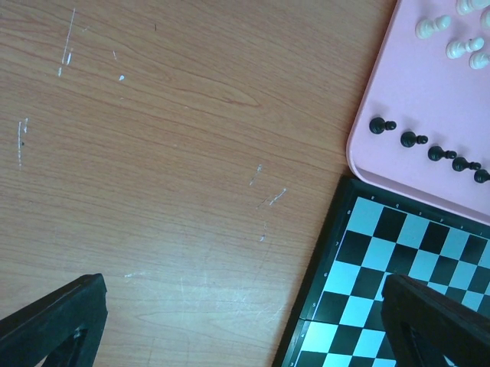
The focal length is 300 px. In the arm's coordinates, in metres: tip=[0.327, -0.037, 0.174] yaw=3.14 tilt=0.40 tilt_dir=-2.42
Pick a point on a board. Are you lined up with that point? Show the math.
Board: at (380, 233)
Going straight down, the gripper lands at: (185, 194)
Gap right in the picture ≈ 0.184 m
Gap up in the picture ≈ -0.048 m
Picture right, in the arm's axes = (cos(yaw), sin(yaw)) = (cos(3.14), sin(3.14)) = (-1.000, 0.002)
Picture up, in the arm's axes = (-sin(yaw), cos(yaw)) = (-0.002, -1.000)
Move = gap right × picture right + gap up × picture up = 0.184 × (-1.000, 0.002) + (-0.048) × (-0.002, -1.000) = (-0.184, 0.048) m
Goal = tip + move = (0.327, -0.037) + (-0.184, 0.048) = (0.143, 0.011) m
Distance to move = √((-0.184)² + 0.048²) = 0.190 m
Lined up (within 0.02 m)? 0.190 ≥ 0.02, so no
